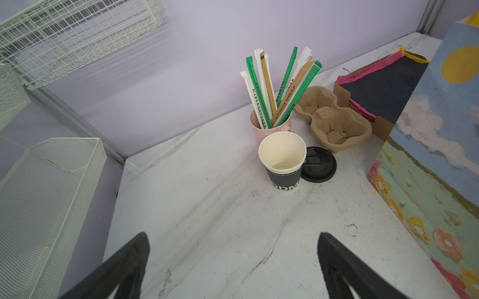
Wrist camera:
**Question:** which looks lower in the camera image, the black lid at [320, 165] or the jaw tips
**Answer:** the jaw tips

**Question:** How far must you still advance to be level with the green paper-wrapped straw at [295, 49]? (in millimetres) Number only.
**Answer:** 313

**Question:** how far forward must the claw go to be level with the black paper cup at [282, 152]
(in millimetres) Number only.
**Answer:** 256

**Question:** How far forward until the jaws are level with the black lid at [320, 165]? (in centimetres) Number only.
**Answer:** 25.6

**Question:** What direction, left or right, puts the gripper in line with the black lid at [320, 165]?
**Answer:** right

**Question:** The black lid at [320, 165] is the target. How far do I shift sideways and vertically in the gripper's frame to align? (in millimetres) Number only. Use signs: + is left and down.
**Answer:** -195, 116

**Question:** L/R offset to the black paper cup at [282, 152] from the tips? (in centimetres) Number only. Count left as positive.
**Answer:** -10.5

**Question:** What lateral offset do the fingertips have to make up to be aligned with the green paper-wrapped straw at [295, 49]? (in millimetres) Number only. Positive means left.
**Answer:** -123

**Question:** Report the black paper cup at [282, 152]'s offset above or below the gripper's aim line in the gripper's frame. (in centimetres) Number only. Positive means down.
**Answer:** 8.3

